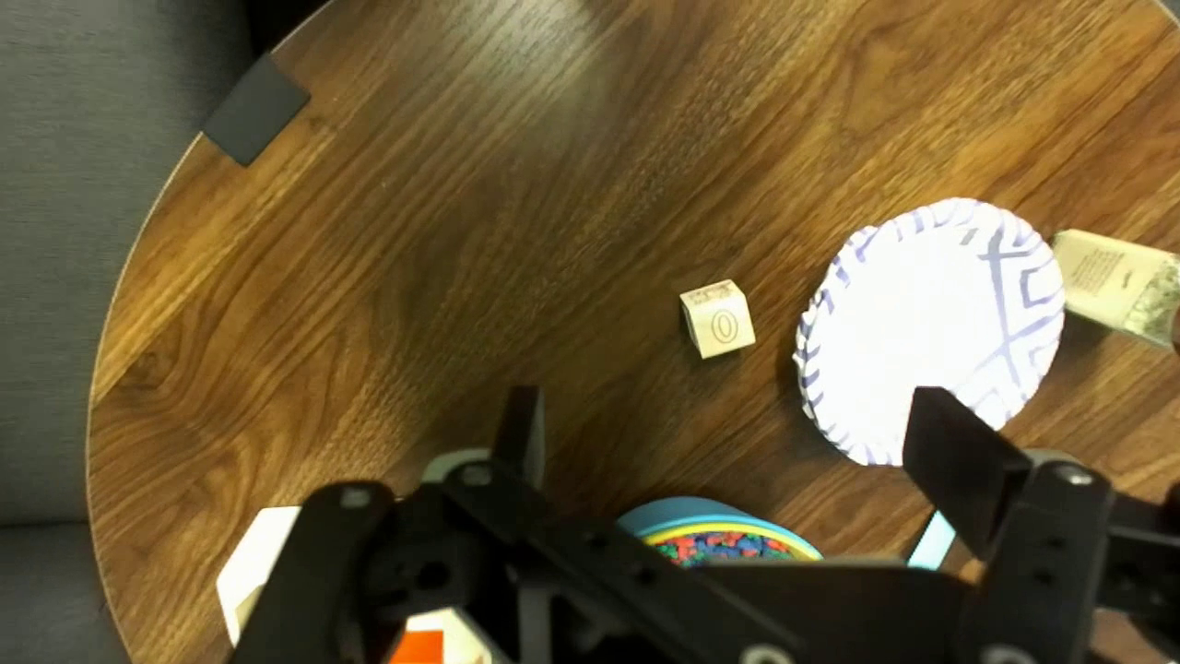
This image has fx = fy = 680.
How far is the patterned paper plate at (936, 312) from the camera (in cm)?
36.9
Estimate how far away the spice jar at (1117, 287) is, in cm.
34.4
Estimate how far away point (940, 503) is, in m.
0.141
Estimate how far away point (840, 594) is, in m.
0.090
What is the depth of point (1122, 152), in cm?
38.0
